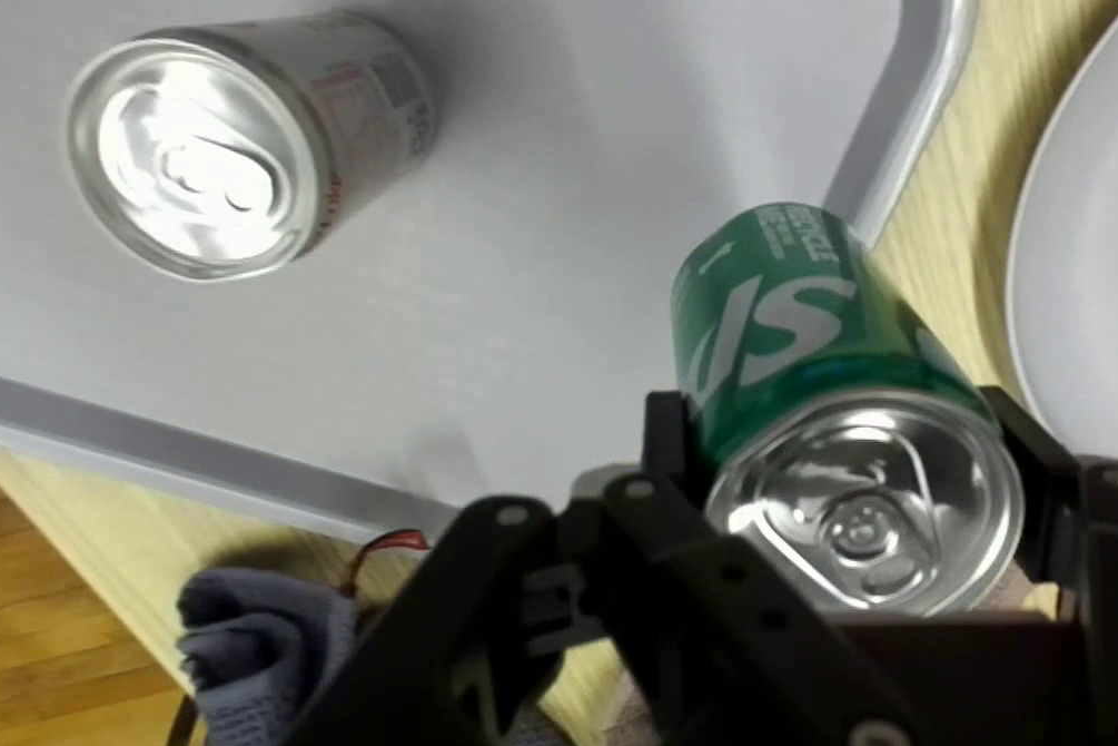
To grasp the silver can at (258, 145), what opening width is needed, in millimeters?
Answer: ~57mm
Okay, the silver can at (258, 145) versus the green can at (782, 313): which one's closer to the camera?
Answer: the green can
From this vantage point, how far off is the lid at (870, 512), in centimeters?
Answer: ~13.8cm
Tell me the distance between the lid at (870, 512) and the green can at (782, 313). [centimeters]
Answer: ~4.0cm
